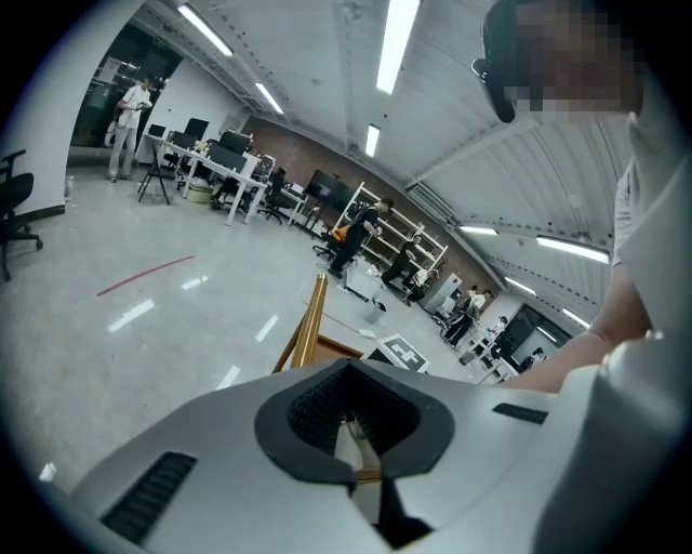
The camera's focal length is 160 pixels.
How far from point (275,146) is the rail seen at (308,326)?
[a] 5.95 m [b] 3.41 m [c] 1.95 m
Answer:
[a] 5.95 m
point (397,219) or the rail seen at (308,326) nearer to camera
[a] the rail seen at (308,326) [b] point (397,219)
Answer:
[a] the rail seen at (308,326)
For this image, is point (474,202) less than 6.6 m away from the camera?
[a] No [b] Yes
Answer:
[b] Yes
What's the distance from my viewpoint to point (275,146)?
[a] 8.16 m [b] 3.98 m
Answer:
[b] 3.98 m
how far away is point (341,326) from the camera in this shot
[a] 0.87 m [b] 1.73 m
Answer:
[b] 1.73 m
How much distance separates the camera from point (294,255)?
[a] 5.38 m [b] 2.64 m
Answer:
[b] 2.64 m
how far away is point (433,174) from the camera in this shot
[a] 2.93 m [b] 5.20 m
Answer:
[a] 2.93 m
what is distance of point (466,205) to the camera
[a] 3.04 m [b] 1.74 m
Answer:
[a] 3.04 m
